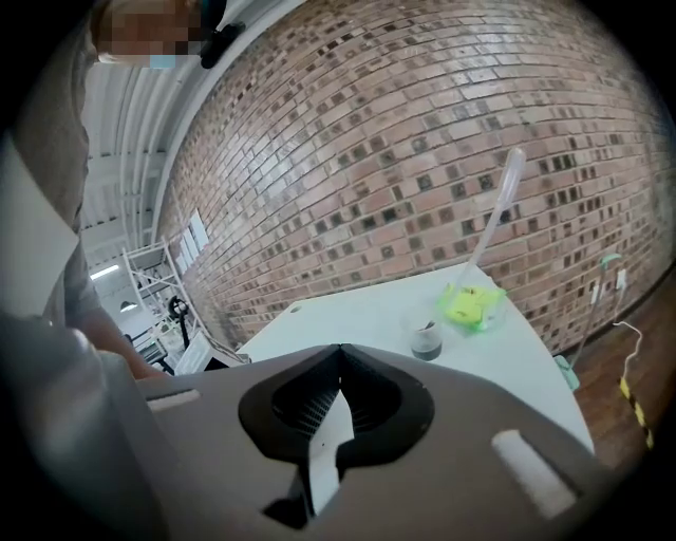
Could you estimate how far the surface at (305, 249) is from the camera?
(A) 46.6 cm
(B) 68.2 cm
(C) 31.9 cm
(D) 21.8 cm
B
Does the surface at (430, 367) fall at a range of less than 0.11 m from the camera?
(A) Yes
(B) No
A
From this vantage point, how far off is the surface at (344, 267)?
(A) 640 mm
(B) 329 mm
A
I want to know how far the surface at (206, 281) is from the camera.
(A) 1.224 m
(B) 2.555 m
A
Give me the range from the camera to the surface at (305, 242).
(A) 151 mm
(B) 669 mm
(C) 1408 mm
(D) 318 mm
B
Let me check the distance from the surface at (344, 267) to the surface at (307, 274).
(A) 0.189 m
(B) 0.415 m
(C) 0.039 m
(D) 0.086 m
A
